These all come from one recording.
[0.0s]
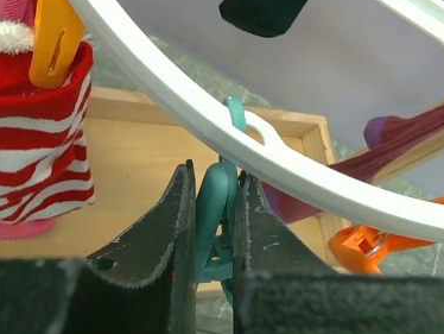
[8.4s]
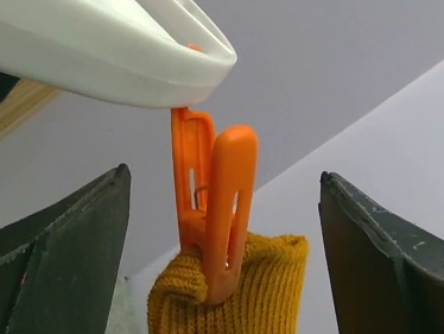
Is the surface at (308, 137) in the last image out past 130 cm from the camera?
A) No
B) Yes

A

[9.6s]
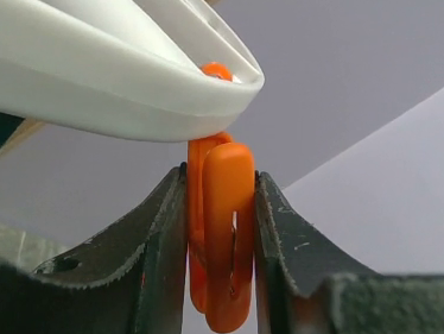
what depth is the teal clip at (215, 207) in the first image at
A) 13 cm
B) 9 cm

A

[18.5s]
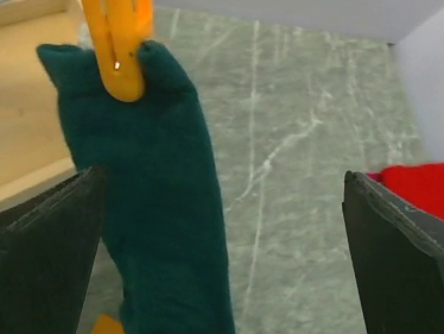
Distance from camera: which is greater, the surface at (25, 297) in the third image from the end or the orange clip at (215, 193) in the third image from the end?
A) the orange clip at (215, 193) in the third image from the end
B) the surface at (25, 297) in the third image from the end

A

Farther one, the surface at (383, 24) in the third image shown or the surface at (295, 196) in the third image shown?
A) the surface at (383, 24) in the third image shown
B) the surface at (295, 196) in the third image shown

B

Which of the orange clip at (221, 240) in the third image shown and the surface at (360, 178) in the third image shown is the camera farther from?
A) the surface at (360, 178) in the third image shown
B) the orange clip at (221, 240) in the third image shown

A

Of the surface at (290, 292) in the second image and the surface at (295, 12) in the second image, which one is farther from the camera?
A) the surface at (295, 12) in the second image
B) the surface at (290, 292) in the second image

A

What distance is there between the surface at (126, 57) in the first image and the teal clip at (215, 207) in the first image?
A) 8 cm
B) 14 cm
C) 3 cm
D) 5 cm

D

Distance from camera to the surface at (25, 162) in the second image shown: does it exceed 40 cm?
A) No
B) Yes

B

